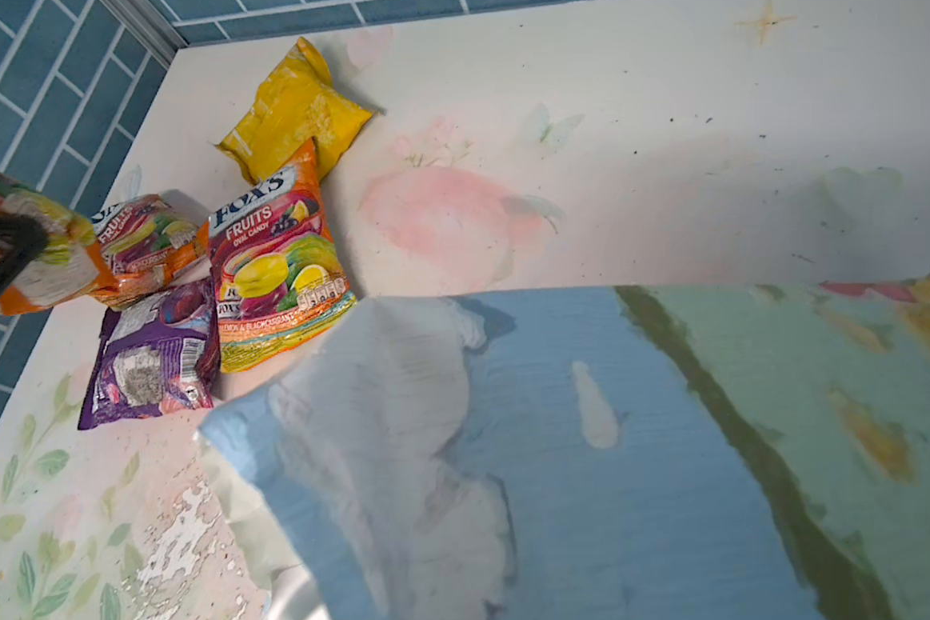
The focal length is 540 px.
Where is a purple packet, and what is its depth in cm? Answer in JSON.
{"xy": [156, 364], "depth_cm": 45.1}
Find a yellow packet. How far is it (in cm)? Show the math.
Location: (300, 110)
Edges: (249, 183), (331, 84)
Size in the image = sqrt((331 - 249)^2 + (183 - 84)^2) = 129 px
Physical size ≈ 11.2 cm
Distance = focal length * physical size / size in the image = 540 * 11.2 / 129 = 46.9 cm
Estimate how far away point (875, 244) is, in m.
0.296
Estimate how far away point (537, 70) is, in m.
0.432
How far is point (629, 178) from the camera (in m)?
0.370
